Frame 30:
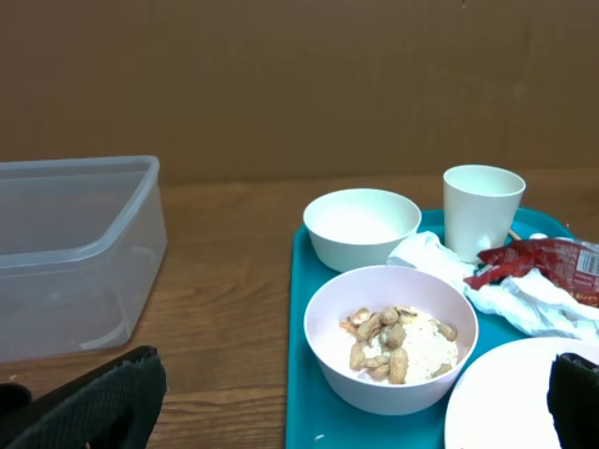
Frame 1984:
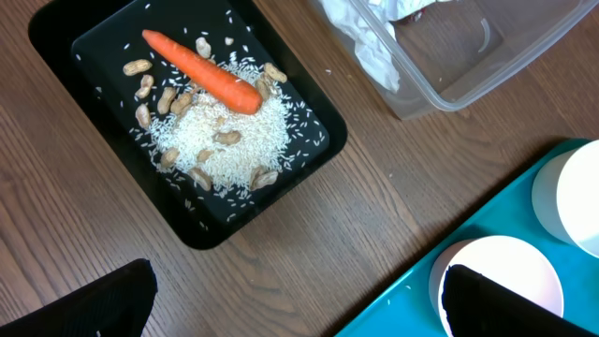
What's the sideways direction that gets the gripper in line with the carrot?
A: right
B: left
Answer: B
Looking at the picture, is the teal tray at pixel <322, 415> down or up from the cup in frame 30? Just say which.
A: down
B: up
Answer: A
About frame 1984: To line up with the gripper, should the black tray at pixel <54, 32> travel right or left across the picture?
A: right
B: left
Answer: A
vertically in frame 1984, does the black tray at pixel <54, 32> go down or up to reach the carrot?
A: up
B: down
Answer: B
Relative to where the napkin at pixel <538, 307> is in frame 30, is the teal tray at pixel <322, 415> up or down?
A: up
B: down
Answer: B
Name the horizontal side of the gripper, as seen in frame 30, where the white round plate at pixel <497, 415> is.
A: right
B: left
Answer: A
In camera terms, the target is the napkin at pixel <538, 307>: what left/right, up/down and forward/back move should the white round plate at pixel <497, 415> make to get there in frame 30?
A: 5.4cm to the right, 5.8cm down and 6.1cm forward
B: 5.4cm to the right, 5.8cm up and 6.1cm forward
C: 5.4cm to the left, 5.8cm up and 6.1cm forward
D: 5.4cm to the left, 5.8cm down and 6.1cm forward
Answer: B
